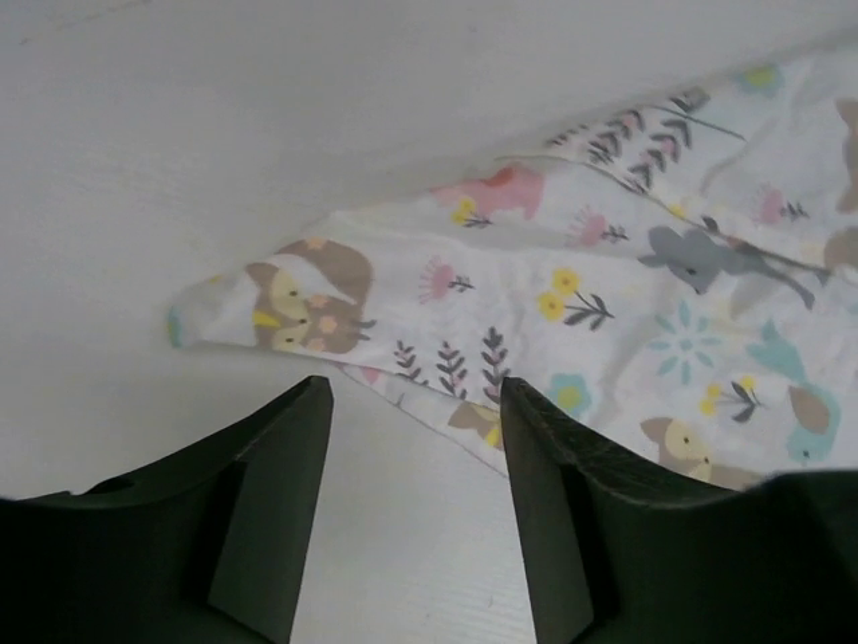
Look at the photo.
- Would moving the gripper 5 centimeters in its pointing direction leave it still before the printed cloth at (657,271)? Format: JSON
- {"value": true}
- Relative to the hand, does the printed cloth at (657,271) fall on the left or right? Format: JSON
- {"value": "right"}
